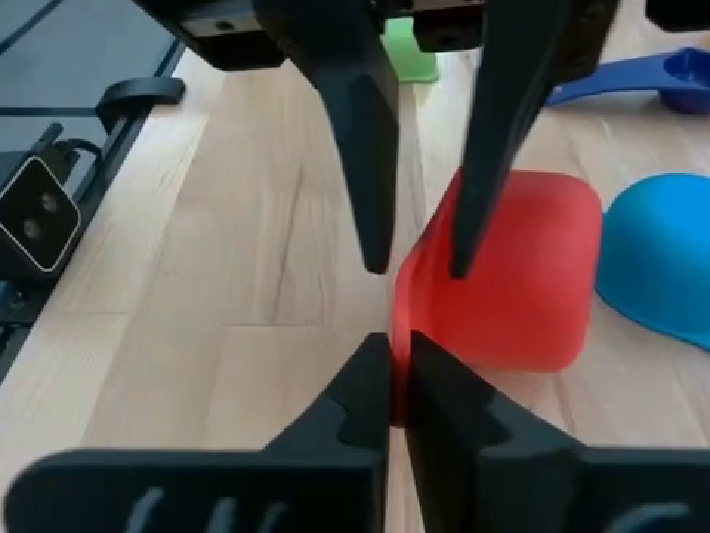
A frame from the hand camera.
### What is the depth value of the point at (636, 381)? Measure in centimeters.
Somewhere near 19.2 cm.

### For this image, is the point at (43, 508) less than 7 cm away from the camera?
yes

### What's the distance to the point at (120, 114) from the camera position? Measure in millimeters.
Roughly 334 mm from the viewpoint.

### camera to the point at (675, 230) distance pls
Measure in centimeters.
That's 19.2 cm.

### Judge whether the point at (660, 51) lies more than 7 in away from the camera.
yes

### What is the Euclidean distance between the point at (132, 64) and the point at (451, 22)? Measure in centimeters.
They're about 221.4 cm apart.

